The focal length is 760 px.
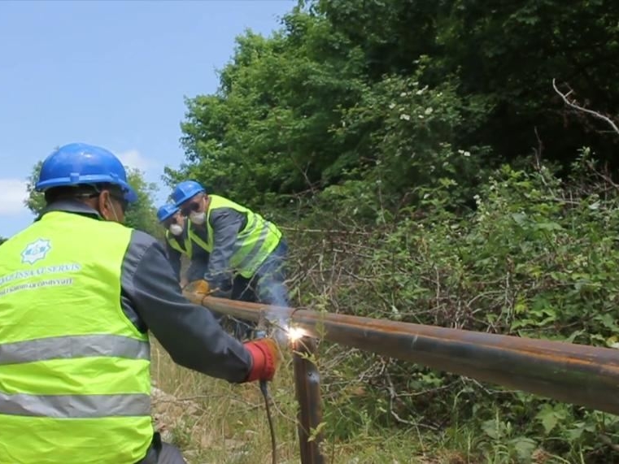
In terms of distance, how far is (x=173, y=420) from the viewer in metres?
4.90

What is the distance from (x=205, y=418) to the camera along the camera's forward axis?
15.0ft

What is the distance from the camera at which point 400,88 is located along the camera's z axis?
10665 mm

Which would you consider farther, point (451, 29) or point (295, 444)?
point (451, 29)

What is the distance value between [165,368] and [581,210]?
3411mm

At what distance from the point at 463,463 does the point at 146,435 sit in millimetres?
1757

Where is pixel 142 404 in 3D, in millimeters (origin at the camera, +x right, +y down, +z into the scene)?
(-490, 507, 2221)

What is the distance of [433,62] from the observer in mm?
12295

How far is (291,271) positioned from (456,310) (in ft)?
6.75

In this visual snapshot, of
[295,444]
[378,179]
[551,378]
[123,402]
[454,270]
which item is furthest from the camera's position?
[378,179]

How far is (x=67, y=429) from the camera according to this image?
83.3 inches

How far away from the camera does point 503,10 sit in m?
11.1

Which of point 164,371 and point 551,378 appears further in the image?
point 164,371

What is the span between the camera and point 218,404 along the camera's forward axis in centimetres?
461

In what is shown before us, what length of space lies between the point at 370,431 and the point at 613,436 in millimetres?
1205

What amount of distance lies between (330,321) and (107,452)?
32.4 inches

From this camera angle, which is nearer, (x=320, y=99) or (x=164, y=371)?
(x=164, y=371)

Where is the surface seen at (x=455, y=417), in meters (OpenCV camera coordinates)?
(0.72, 0.92, 3.80)

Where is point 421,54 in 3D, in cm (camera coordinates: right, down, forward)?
(185, -293, 1268)

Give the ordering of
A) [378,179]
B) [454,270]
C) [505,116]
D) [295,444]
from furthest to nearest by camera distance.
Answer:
[505,116] → [378,179] → [454,270] → [295,444]

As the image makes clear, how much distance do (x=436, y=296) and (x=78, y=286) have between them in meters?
2.64

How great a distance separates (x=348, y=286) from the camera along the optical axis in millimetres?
5013

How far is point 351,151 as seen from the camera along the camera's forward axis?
12.8 m
